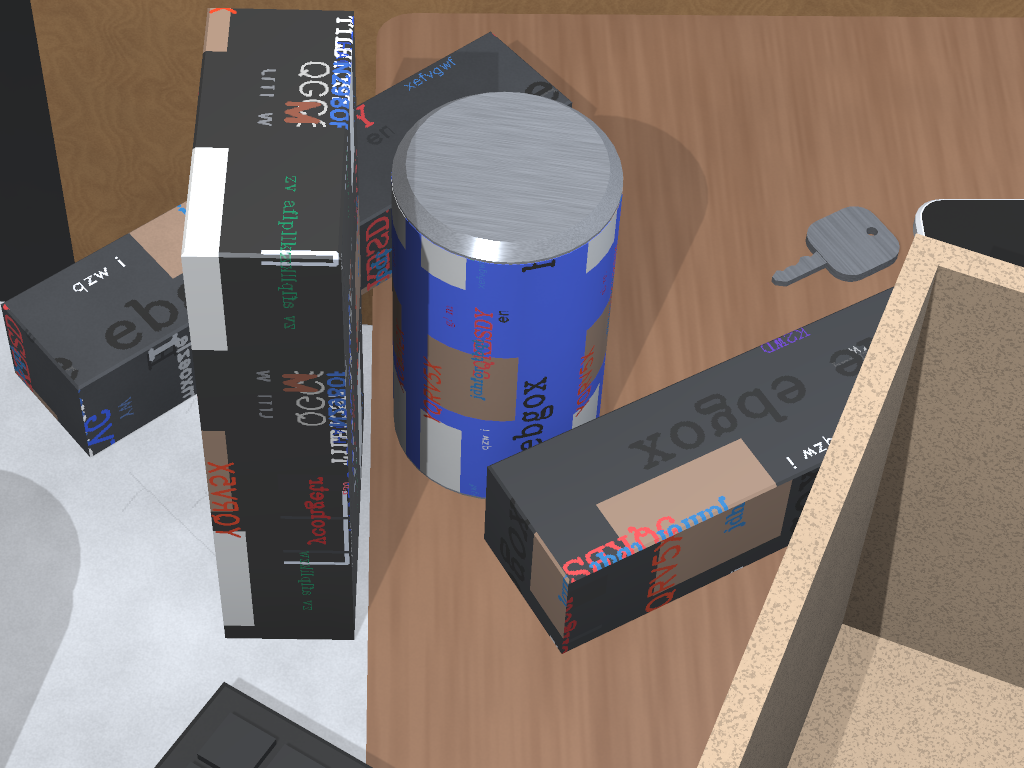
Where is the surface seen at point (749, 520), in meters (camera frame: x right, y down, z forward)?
(0.072, 0.041, 0.717)

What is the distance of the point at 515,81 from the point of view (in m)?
0.815

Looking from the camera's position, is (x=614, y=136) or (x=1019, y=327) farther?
(x=614, y=136)

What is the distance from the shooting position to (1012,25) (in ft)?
2.932

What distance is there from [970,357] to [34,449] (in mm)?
308

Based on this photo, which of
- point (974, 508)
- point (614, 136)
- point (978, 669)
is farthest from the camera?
point (614, 136)

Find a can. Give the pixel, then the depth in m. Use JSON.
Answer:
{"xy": [499, 280], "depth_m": 0.664}

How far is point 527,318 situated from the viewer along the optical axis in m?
0.678

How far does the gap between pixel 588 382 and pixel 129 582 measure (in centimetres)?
15.3

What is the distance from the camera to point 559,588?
0.695 m

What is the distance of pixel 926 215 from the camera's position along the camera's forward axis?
2.696ft

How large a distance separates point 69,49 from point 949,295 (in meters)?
0.651

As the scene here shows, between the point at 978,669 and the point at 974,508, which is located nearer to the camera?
the point at 974,508

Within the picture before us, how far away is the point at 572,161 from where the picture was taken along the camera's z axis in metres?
0.676

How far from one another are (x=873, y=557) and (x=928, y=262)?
12.9 centimetres

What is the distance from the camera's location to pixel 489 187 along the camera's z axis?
26.34 inches

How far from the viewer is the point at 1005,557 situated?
26.36 inches

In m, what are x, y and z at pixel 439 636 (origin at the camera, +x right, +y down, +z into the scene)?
(-0.022, 0.076, 0.721)
